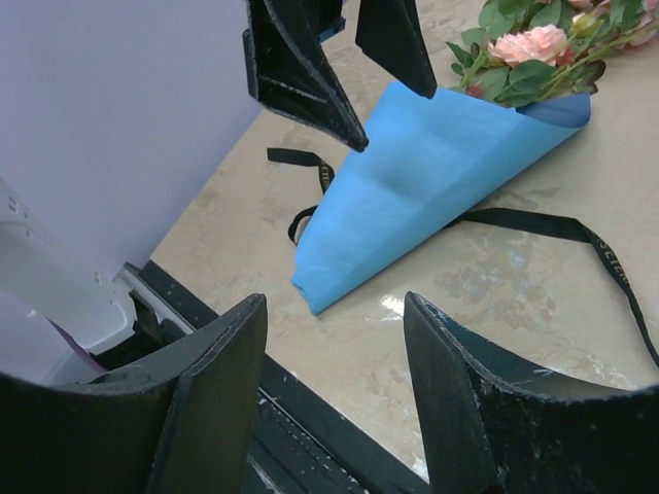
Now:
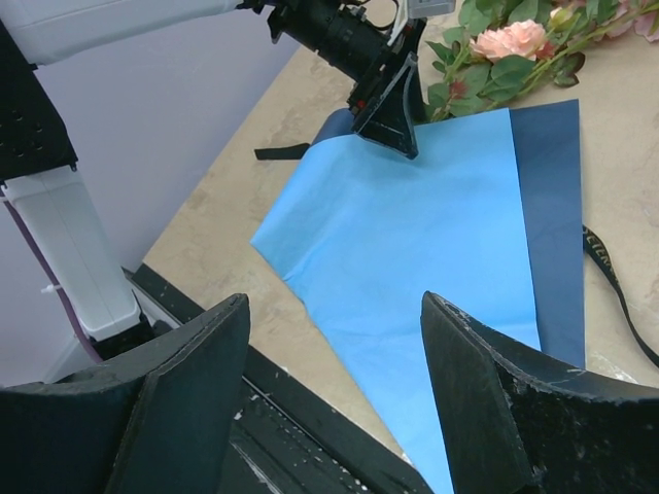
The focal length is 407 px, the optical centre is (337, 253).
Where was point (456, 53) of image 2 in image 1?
[475, 55]
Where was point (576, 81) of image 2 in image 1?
[595, 90]
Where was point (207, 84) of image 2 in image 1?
[218, 81]
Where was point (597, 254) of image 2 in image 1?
[616, 271]
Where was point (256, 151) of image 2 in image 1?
[268, 150]
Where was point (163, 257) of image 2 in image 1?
[171, 255]
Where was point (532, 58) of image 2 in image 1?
[552, 63]
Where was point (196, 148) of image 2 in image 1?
[205, 146]
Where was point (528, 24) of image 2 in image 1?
[549, 28]
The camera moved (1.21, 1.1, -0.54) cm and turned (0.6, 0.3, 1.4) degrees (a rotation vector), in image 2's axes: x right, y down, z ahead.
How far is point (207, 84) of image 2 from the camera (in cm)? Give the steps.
Same point in image 1: (218, 81)
Lens distortion: small
Without the rotation = (218, 81) rotated by (-0.6, -0.3, -1.4) degrees = (212, 89)
Disparity in x = 212 - 207 = 5 px, too small to triangulate
Estimated depth ~ 75.1 cm
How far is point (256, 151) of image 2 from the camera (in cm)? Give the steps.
Same point in image 1: (268, 150)
Lens distortion: small
Without the rotation = (268, 150) rotated by (-0.6, -0.3, -1.4) degrees = (264, 156)
Disparity in x = 264 - 256 = 8 px, too small to triangulate
Estimated depth ~ 73.0 cm
